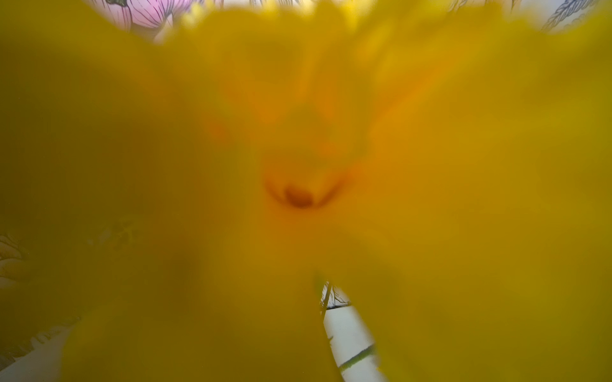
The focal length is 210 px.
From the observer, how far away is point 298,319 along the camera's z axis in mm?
77

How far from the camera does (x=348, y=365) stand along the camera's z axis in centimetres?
12.7

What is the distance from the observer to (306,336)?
6.9 cm

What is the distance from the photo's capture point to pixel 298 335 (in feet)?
0.229
